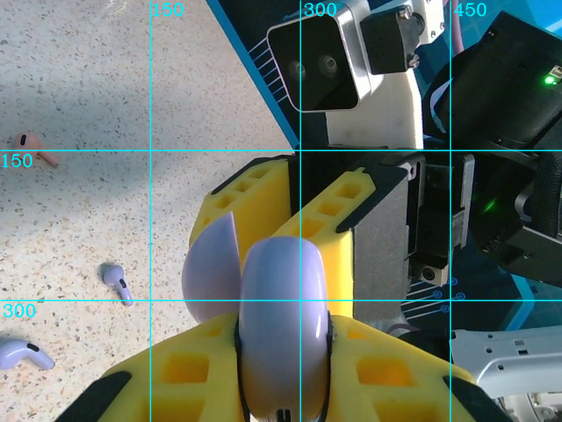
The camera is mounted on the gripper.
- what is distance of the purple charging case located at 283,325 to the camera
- about 6.9 cm
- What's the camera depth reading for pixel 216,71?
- about 52.4 cm
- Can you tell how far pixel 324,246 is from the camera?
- about 10.4 cm
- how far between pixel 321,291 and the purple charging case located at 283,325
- about 1.3 cm
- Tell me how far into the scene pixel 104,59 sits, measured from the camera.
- about 34.9 cm
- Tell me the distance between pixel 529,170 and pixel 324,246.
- about 16.2 cm
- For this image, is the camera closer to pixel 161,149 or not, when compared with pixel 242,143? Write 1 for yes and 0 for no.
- 1
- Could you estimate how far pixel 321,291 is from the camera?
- about 7.6 cm
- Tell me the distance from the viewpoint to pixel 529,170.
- about 19.5 cm
